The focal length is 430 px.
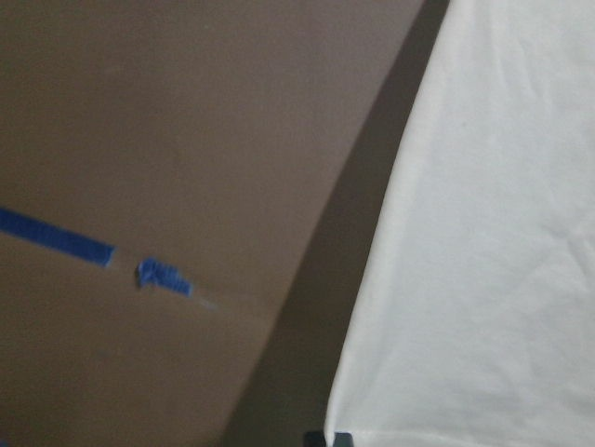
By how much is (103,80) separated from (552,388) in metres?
0.25

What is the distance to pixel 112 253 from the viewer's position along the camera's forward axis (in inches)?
7.52

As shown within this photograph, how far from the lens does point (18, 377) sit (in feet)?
0.64

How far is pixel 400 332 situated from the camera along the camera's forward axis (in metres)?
0.20

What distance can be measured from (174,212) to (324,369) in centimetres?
9.8

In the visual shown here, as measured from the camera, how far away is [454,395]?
20.4 cm

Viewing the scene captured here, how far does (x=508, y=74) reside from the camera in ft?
0.64

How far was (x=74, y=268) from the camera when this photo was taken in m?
0.19

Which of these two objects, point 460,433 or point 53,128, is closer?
point 53,128

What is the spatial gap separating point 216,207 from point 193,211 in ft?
0.03

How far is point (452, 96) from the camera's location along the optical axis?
0.19 metres

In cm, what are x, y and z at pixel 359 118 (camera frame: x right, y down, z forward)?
(2.7, -4.8, 19.2)

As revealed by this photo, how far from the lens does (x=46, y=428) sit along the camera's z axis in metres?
0.20

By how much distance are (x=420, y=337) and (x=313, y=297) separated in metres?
0.05

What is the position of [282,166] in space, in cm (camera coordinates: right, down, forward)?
(-0.7, -2.7, 19.2)

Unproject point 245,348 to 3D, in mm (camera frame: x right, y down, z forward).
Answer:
(-24, 56, 197)

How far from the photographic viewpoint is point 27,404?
195 mm

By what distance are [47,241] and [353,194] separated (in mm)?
137

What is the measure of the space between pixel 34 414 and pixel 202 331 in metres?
0.09
